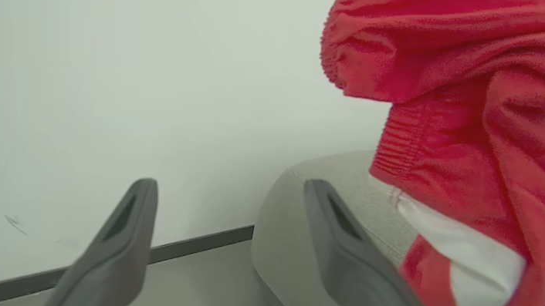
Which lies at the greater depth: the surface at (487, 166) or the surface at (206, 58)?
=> surface at (206, 58)
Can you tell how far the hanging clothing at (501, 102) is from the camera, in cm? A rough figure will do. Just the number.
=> 15
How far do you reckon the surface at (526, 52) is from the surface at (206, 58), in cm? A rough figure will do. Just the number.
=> 67
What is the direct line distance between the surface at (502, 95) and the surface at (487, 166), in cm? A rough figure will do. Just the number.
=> 3
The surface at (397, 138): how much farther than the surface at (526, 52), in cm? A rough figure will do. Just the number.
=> 3
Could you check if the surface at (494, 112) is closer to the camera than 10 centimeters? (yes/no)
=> no
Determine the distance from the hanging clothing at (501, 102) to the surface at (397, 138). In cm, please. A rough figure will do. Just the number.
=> 4
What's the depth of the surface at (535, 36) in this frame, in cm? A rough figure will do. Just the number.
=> 14
